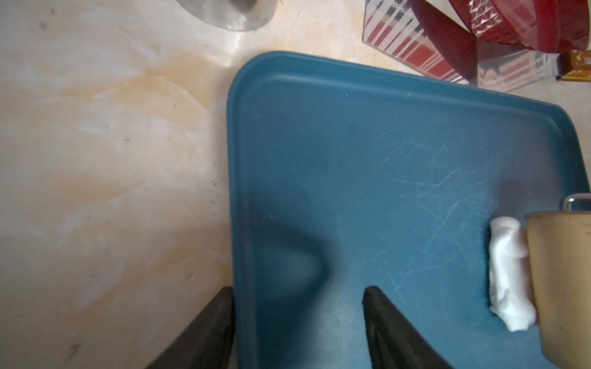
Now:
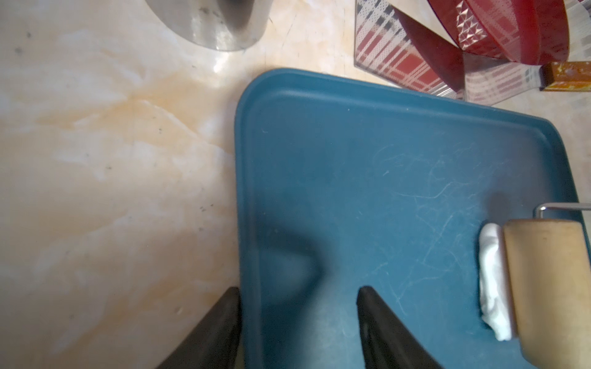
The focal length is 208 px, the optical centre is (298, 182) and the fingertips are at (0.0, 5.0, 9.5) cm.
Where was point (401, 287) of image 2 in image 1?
[401, 276]
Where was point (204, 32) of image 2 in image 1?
[215, 12]
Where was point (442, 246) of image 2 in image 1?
[445, 235]
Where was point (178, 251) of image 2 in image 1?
[191, 222]
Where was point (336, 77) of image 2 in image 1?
[333, 60]
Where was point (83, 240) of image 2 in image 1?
[103, 207]
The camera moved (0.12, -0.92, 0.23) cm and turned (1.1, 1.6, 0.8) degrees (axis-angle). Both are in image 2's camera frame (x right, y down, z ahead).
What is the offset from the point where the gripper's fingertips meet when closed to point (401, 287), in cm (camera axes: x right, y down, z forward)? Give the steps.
Match in image 1: (401, 276)
Lens distortion: small
Corrected for the turn = (401, 276) rotated by (-1.1, -1.6, -0.8) degrees = (396, 278)
Parallax in y = 278 - 287 = -9 px, too small to triangulate
Depth by eye ≈ 13.3 cm
Right of the camera ≈ 6.6 cm
Down from the camera ≈ 6.3 cm
Offset = (right, down, depth) - fingertips = (6.6, 6.3, 13.3) - (0.0, 5.0, 9.5) = (6.6, 1.3, 3.8) cm
Would closing now pinch that exact spot? no
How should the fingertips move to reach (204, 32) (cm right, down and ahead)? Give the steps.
Match in image 1: (215, 12)
Lens distortion: small, but non-square pixels can throw off triangulation
Depth by eye ≈ 10.5 cm
Right of the camera ≈ -4.8 cm
Down from the camera ≈ -7.1 cm
Offset = (right, down, depth) - fingertips = (-4.8, -7.1, 10.5) - (0.0, 5.0, 9.5) = (-4.8, -12.1, 1.0) cm
Would closing now pinch that exact spot? no
